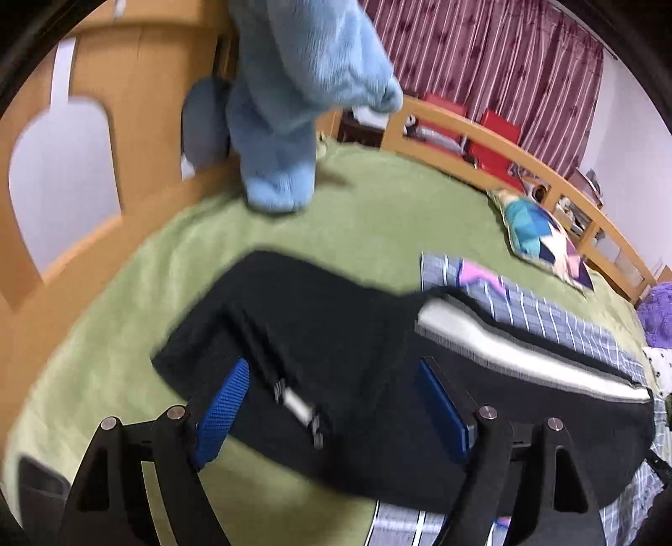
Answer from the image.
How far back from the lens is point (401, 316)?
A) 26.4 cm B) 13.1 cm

A)

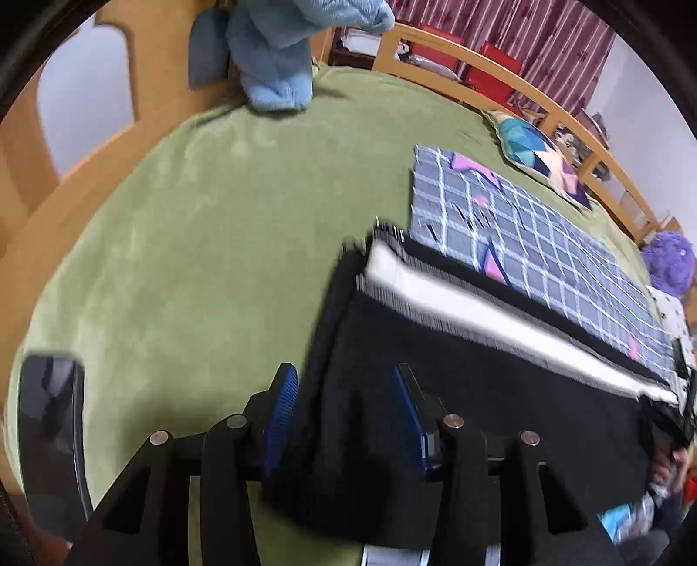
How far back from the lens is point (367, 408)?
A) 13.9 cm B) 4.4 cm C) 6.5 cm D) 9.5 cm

A)

